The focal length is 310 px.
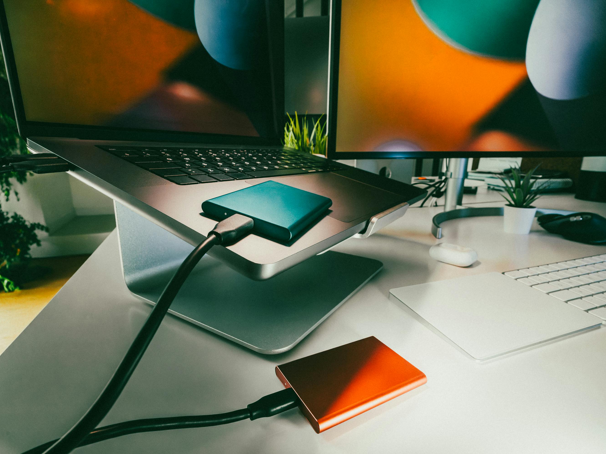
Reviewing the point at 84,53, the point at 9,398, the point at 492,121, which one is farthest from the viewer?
the point at 492,121

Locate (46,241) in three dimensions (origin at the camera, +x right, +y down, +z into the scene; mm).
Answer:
(-1730, 99, 2145)

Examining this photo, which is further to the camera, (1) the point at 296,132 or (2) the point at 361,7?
(1) the point at 296,132

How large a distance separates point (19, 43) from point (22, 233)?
76.4 inches

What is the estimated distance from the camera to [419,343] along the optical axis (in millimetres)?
271

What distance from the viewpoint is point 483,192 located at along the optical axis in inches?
45.0

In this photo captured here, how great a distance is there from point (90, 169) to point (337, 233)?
0.21m

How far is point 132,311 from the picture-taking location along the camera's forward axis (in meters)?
0.32

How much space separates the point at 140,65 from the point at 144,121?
7 centimetres

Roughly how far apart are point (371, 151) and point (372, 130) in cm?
4

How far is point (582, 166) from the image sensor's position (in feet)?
3.27

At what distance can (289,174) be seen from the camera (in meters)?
0.40

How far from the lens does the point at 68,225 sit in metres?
2.34

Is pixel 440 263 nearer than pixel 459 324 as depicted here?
No

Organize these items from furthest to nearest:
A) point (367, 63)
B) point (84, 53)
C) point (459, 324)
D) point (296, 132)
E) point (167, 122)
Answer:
point (296, 132) → point (367, 63) → point (167, 122) → point (84, 53) → point (459, 324)

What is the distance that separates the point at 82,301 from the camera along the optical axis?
1.10ft

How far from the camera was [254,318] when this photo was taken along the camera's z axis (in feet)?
0.92

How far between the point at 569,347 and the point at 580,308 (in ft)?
0.27

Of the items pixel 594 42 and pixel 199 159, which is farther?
pixel 594 42

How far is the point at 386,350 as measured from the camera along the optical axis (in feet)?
0.79

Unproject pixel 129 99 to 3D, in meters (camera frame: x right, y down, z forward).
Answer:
(-0.22, -0.16, 0.41)

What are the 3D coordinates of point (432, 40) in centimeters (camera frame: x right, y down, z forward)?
(24, -34, 55)

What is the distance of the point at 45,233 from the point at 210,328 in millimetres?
2487
